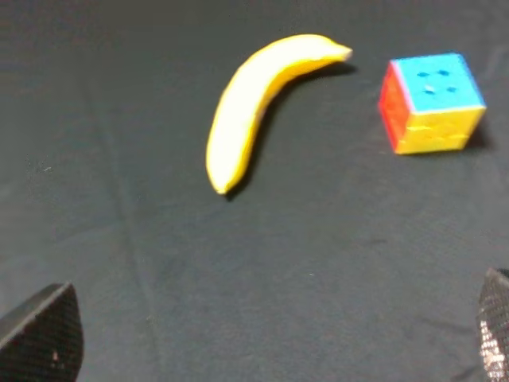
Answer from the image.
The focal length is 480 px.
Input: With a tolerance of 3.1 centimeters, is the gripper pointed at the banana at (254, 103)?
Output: Yep.
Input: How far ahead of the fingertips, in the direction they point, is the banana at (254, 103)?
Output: 0.298 meters.
